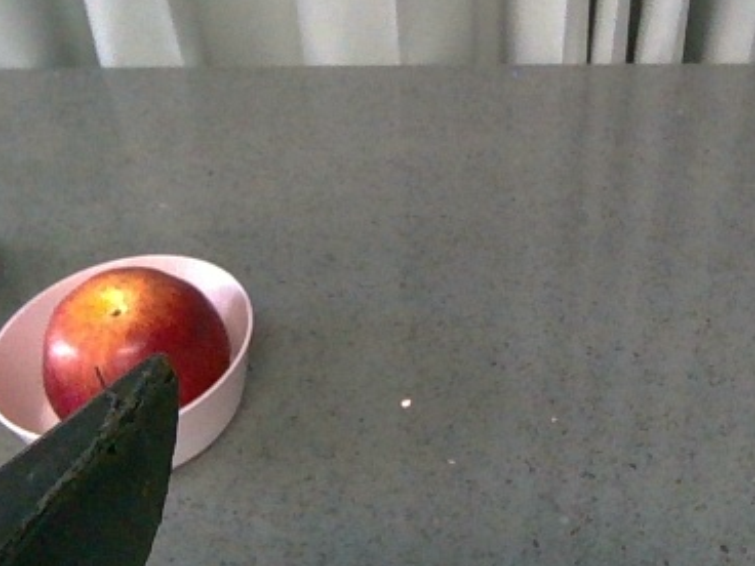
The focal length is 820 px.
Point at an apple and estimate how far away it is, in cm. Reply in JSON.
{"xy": [126, 316], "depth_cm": 34.0}
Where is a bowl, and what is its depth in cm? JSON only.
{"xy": [11, 370], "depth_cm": 37.5}
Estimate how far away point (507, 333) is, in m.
0.437
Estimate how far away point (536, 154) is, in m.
0.597
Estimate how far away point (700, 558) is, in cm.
32.6
